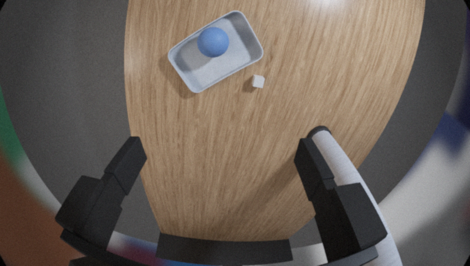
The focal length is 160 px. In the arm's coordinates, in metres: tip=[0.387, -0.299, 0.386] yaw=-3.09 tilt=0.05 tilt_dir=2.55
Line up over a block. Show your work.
Block: pixel (258, 81)
Spot straight below the gripper: (224, 62)
Error right in the picture ≈ 0.078 m
Error up in the picture ≈ -0.040 m
Picture right, in the arm's axes = (cos(yaw), sin(yaw)) = (cos(-3.09), sin(-3.09)) = (-0.999, -0.052)
Picture up, in the arm's axes = (-sin(yaw), cos(yaw)) = (0.052, -0.999)
Move = error right · picture right + error up · picture up = 0.078 · (-0.999, -0.052) + (-0.040) · (0.052, -0.999) = (-0.080, 0.036) m
Goal = tip + move = (0.387, -0.299) + (-0.080, 0.036) = (0.307, -0.263) m
Distance to move = √((-0.080)² + 0.036²) = 0.088 m
Lined up to begin with (within 0.02 m)? 0.088 ≥ 0.02, so no
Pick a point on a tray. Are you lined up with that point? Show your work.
Tray: pixel (223, 66)
Spot straight below the gripper: (224, 62)
Error right in the picture ≈ -0.002 m
Error up in the picture ≈ -0.009 m
Picture right, in the arm's axes = (cos(yaw), sin(yaw)) = (cos(-3.09), sin(-3.09)) = (-0.999, -0.052)
Picture up, in the arm's axes = (-sin(yaw), cos(yaw)) = (0.052, -0.999)
Move = error right · picture right + error up · picture up = -0.002 · (-0.999, -0.052) + (-0.009) · (0.052, -0.999) = (0.002, 0.009) m
Goal = tip + move = (0.387, -0.299) + (0.002, 0.009) = (0.389, -0.290) m
Distance to move = √(0.002² + 0.009²) = 0.009 m
Lined up (within 0.02 m)? 0.009 < 0.02, so yes
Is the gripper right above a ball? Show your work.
Ball: pixel (213, 42)
Spot straight below the gripper: (224, 62)
Error right in the picture ≈ -0.019 m
Error up in the picture ≈ 0.052 m
Picture right, in the arm's axes = (cos(yaw), sin(yaw)) = (cos(-3.09), sin(-3.09)) = (-0.999, -0.052)
Picture up, in the arm's axes = (-sin(yaw), cos(yaw)) = (0.052, -0.999)
Move = error right · picture right + error up · picture up = -0.019 · (-0.999, -0.052) + 0.052 · (0.052, -0.999) = (0.022, -0.051) m
Goal = tip + move = (0.387, -0.299) + (0.022, -0.051) = (0.409, -0.350) m
Distance to move = √(0.022² + (-0.051)²) = 0.056 m
Lined up (within 0.02 m)? 0.056 ≥ 0.02, so no
